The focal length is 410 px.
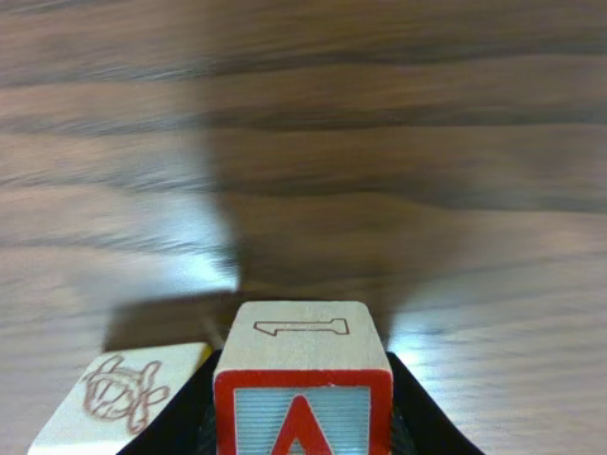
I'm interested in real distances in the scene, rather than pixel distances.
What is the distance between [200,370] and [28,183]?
0.055 metres

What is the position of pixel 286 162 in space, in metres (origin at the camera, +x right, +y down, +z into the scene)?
(-0.003, -0.013, 0.083)

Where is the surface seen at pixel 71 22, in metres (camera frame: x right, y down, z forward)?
(-0.043, -0.038, 0.074)

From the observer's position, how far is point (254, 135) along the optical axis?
8.1 cm

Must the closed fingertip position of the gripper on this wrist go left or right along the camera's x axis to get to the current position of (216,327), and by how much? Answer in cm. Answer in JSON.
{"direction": "left", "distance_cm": 1.9}

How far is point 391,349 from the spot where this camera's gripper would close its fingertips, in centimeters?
2.4

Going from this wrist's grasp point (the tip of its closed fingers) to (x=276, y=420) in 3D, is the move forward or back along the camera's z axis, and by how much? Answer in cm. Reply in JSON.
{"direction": "back", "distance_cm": 2.3}

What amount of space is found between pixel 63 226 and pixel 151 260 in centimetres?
2.1

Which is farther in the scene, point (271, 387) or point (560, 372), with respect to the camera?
point (560, 372)

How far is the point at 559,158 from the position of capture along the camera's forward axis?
0.079 metres

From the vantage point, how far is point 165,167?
84 mm

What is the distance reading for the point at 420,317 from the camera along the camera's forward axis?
0.096 meters

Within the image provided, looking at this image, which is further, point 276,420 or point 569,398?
point 569,398

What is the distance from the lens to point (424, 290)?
9.3cm

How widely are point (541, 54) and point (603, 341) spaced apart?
6.8 centimetres

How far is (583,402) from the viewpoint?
103 mm

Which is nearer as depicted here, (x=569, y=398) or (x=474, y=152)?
(x=474, y=152)

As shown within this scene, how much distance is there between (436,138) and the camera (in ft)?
0.258

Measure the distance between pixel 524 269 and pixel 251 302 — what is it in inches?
2.41

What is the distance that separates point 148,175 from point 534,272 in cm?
8.5

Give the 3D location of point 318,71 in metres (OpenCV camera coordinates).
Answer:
(0.003, -0.029, 0.075)

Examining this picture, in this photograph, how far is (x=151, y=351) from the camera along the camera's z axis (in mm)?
103

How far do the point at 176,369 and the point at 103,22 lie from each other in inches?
2.96

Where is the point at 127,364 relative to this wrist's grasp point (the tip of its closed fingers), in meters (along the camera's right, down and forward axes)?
(-0.042, 0.000, 0.006)

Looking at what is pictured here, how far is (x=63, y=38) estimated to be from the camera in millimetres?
75
